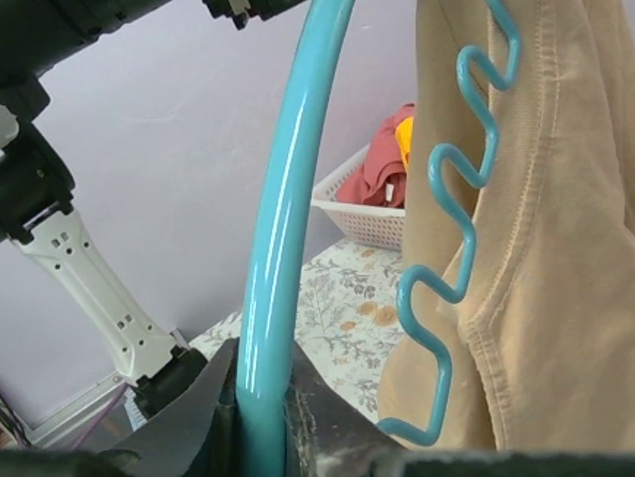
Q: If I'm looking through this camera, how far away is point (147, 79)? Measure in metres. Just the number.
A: 0.838
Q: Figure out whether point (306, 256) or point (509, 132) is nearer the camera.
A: point (509, 132)
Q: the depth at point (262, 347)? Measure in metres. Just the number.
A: 0.104
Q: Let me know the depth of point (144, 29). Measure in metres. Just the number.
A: 0.819
